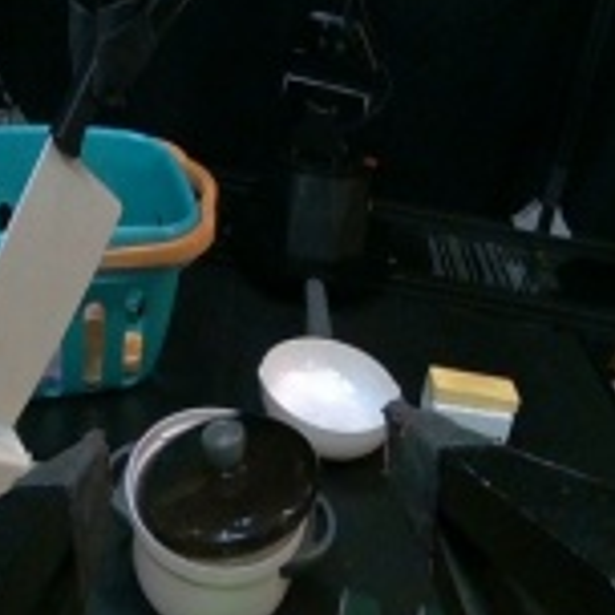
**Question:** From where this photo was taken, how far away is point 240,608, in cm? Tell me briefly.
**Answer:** Maybe 35.0 cm.

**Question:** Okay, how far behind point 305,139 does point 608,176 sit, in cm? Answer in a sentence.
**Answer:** Point 608,176 sits 17.0 cm further back.

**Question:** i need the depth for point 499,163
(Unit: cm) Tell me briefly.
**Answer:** Roughly 85.7 cm from the viewpoint.

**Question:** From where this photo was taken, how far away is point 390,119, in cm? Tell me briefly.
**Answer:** 83.3 cm, roughly.

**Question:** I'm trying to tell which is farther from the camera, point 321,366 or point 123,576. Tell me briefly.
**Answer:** point 321,366

